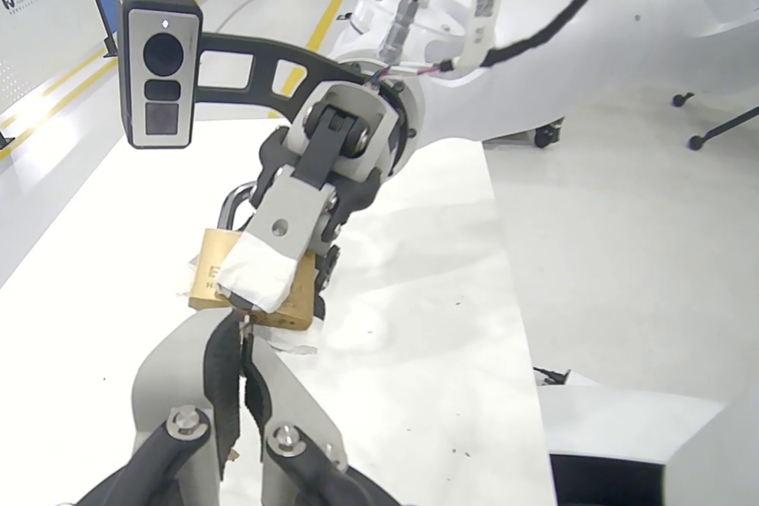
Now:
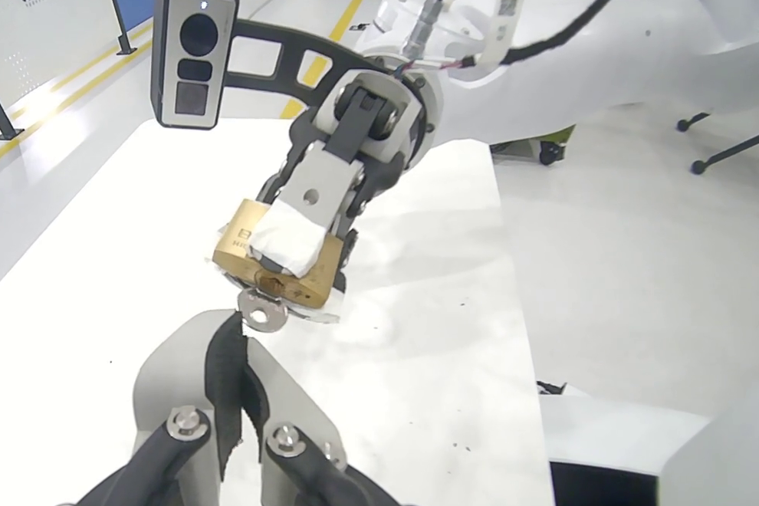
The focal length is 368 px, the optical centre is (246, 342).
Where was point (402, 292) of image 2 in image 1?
[396, 293]
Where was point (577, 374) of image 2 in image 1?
[579, 359]
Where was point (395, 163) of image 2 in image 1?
[371, 182]
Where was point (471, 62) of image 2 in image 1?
[450, 66]
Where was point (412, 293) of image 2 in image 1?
[406, 293]
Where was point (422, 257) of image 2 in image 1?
[416, 255]
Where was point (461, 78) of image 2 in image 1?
[443, 78]
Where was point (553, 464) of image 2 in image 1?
[555, 458]
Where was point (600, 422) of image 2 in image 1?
[604, 411]
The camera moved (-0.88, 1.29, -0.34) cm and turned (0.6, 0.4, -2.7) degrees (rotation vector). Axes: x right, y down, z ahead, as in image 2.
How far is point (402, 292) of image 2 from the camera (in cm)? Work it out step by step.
In image 1: (396, 293)
Lens distortion: small
Without the rotation = (396, 293) rotated by (-0.6, -0.4, 2.7) degrees = (395, 304)
Disparity in y = 304 - 292 = 12 px
Pixels from centre = 304 - 342 = -38 px
Depth = (focal length · move down - pixels from centre · move ahead) / disparity = (368 · 1.29 - (-38) · (-0.34)) / 12 = (474.72 - 12.92) / 12 = 461.8 / 12 = 38.5 cm
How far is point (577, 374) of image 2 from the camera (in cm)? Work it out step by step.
In image 1: (579, 359)
Lens distortion: too large to triangulate
Depth by eye ≈ 97.6 cm
